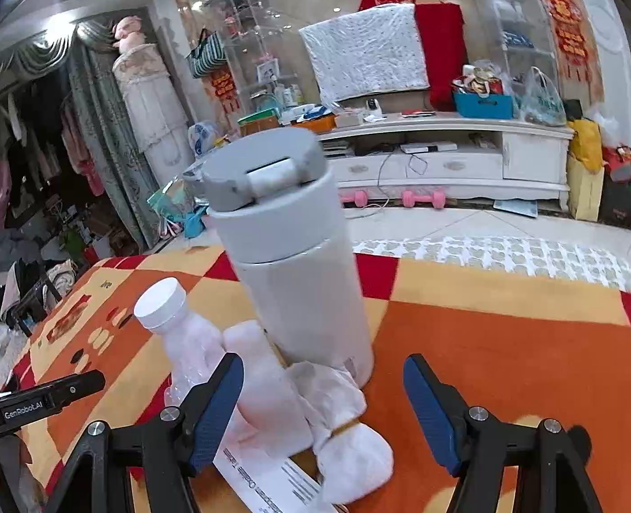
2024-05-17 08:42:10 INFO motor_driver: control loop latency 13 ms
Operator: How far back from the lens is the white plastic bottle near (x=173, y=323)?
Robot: approximately 6.2 inches
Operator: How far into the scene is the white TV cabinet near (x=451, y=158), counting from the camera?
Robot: approximately 49.4 inches
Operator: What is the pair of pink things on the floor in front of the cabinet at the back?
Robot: A pink dumbbell, it seems
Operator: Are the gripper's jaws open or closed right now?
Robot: Wide open
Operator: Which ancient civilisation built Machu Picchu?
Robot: Machu Picchu was built by the Inca in the 15th century.
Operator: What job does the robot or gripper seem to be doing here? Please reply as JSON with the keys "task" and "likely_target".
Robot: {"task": "reaching in to pick up an item from a group on a patterned blanket", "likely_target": "unclear, one of the items between the jaws"}
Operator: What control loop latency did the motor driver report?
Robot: 13 ms
